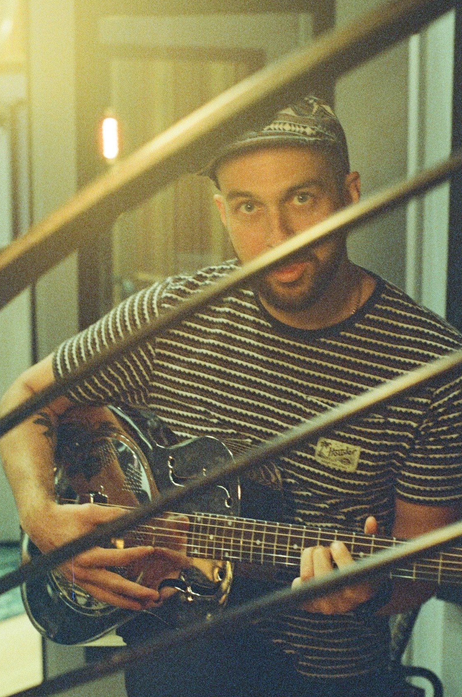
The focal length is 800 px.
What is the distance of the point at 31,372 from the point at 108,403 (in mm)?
148

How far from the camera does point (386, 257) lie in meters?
1.99

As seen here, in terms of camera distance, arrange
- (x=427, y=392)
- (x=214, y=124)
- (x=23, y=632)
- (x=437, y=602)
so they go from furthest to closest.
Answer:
(x=23, y=632), (x=437, y=602), (x=427, y=392), (x=214, y=124)

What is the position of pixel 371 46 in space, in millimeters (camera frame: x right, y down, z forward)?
(62, -134, 361)

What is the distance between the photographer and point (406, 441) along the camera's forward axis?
1.24 meters

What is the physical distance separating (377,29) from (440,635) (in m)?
1.66

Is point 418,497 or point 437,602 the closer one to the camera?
point 418,497

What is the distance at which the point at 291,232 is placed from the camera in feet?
4.15

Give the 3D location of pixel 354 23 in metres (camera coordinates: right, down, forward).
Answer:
(0.05, -0.14, 0.36)

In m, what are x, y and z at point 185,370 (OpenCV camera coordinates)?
(-0.08, 0.04, 1.35)

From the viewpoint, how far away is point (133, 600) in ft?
3.89

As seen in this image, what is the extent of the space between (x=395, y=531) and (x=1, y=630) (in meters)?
2.06

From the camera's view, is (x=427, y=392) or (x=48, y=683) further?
(x=427, y=392)

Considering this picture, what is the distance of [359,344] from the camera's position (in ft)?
4.17

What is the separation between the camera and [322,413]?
1.25m

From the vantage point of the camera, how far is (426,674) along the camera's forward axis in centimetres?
142

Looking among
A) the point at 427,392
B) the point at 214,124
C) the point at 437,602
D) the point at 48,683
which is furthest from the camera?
the point at 437,602

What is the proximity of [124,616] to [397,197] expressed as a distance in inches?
41.1

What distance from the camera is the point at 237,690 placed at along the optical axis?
1.15 metres

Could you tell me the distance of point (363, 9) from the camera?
6.57ft

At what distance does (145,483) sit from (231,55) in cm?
192

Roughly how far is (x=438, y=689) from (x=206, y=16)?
201 cm

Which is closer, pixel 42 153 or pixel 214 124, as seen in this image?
pixel 214 124
